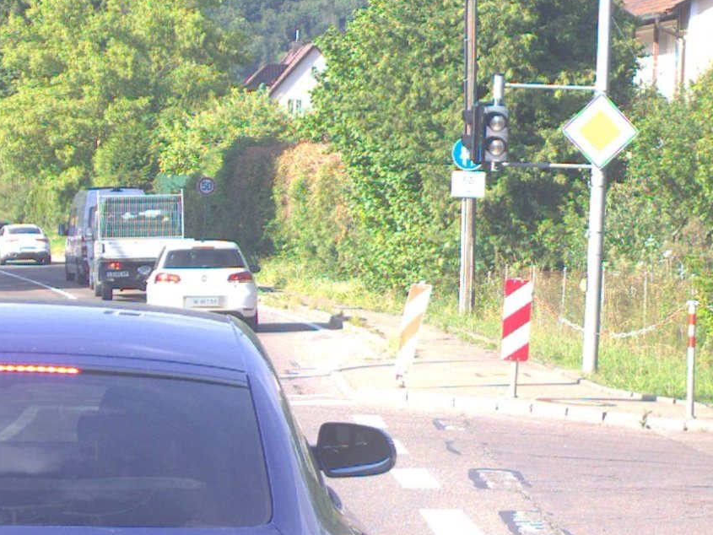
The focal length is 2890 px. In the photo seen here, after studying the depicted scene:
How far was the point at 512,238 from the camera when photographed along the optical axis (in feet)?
177

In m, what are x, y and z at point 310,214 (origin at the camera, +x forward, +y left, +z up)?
(77.49, 1.21, 1.40)

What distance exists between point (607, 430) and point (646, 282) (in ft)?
56.3

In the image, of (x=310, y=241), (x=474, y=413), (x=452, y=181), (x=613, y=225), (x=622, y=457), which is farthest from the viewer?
(x=310, y=241)

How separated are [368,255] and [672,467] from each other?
4758 cm

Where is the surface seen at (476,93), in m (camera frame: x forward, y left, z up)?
(52.72, -2.19, 3.16)

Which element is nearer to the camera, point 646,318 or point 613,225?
point 646,318

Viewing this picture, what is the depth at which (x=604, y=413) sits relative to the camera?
84.6 ft

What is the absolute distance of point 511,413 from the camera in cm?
2615

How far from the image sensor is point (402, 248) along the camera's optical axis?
5964cm

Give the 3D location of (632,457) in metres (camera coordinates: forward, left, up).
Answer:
(21.62, -2.06, -1.41)

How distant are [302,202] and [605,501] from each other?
61323 millimetres

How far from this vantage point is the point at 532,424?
2519 cm

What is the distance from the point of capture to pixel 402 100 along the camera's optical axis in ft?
181

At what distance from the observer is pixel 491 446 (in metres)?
22.4

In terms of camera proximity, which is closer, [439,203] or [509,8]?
[509,8]

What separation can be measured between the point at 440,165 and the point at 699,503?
3584 centimetres

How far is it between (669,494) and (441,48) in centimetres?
3572

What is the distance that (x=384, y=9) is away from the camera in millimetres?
57032

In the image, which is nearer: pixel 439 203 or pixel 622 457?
pixel 622 457

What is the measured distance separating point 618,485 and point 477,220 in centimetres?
3702

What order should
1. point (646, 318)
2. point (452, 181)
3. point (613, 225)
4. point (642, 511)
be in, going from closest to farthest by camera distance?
point (642, 511) < point (646, 318) < point (613, 225) < point (452, 181)

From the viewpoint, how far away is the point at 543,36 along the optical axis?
5224 centimetres
